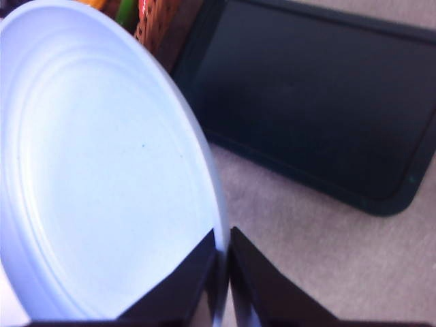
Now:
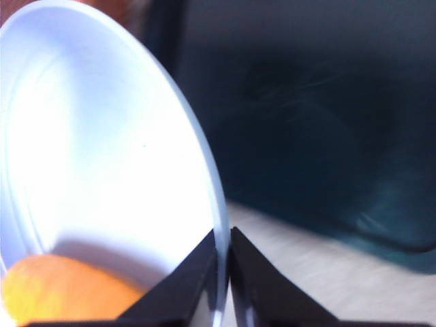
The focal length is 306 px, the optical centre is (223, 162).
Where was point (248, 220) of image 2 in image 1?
[258, 172]
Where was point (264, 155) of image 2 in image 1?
[282, 126]
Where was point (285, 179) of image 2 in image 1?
[295, 145]
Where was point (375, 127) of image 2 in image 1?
[365, 119]
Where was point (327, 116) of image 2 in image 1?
[335, 107]
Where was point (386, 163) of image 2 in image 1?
[368, 143]
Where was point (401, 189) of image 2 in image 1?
[375, 160]
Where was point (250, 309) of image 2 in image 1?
on the gripper
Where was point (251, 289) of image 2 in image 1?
on the gripper
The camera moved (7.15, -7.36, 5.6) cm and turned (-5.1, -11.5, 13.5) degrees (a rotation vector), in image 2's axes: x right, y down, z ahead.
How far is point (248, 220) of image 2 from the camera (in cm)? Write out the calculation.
Same point in image 1: (258, 172)
Lens distortion: small
With the camera's turn undone = (258, 172) rotated by (5.1, 11.5, -13.5) degrees = (320, 128)
Disparity in y = 128 - 220 = -92 px
Pixels from centre = 128 - 162 = -34 px
Depth = (focal length · move down - pixels from centre · move ahead) / disparity = (306 · (-7.36) - (-34) · 5.6) / (-92) = (-2252.16 - (-190.4)) / (-92) = -2061.76 / (-92) = 22.4 cm
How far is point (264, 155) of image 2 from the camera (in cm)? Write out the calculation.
Same point in image 1: (282, 126)
Lens distortion: small
With the camera's turn undone = (282, 126) rotated by (5.1, 11.5, -13.5) degrees = (336, 74)
Disparity in y = 74 - 155 = -81 px
Pixels from centre = 74 - 162 = -88 px
Depth = (focal length · move down - pixels from centre · move ahead) / disparity = (306 · (-7.36) - (-88) · 5.6) / (-81) = (-2252.16 - (-492.8)) / (-81) = -1759.36 / (-81) = 21.7 cm
